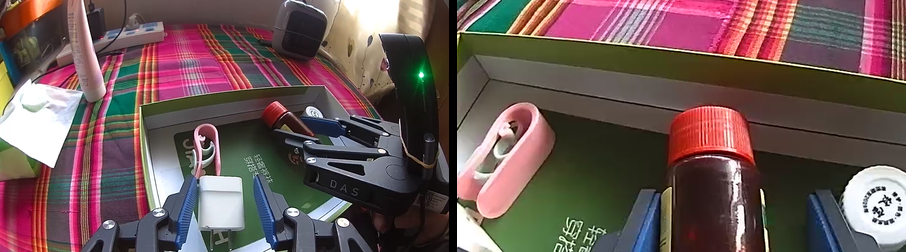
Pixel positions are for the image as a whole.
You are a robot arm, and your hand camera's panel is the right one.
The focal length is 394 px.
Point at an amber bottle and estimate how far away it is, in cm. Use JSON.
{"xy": [715, 222], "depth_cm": 9.8}
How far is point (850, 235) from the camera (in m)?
0.092
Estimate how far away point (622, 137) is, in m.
0.154
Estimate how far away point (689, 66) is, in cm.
13.6
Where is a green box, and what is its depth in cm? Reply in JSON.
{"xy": [633, 63], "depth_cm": 14.2}
